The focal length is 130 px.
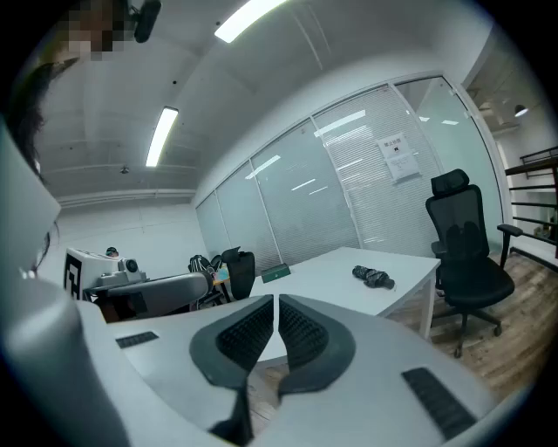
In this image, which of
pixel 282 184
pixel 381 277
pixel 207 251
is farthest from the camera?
pixel 207 251

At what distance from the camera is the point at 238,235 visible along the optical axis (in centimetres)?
221.7

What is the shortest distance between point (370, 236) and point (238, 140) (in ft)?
7.754

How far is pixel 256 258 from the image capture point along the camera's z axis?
2081 mm

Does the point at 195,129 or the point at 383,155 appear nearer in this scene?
the point at 383,155

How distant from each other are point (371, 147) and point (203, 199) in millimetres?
3007

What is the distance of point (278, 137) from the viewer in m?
1.563

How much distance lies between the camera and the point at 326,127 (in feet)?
4.111

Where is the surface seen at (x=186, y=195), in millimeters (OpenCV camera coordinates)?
(-2151, -697, 2631)

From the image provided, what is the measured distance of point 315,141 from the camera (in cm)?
135.9

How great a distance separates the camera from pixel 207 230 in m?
2.729

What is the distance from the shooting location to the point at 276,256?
74.00 inches

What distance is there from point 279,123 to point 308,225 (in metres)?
1.442

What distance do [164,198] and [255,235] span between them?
8.125 feet

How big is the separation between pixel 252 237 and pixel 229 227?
556mm

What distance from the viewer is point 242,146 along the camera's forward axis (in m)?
1.903

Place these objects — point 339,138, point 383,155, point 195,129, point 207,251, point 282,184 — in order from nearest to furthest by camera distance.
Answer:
point 383,155
point 339,138
point 282,184
point 195,129
point 207,251

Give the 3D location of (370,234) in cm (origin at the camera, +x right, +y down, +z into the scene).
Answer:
(94.3, 8.5, 122.1)

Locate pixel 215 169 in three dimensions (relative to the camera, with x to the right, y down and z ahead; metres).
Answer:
(-1.243, -1.099, 2.310)

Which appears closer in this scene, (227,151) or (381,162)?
(381,162)

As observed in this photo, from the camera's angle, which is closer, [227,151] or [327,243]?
[327,243]

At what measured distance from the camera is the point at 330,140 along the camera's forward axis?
1266 mm

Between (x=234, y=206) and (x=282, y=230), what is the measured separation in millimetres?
972
